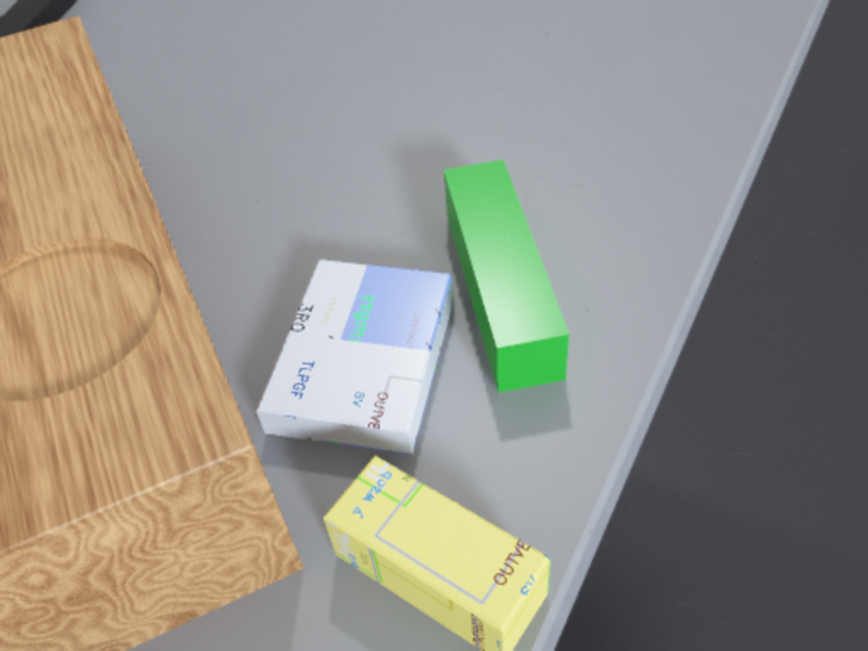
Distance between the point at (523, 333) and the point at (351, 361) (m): 0.05 m
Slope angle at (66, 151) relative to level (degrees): 0°
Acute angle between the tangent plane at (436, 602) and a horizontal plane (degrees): 90°
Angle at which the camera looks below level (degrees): 50°
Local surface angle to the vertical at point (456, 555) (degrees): 90°
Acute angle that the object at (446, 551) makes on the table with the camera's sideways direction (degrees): 35°
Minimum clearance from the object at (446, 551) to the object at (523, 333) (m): 0.05 m
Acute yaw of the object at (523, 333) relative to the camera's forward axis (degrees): 6°
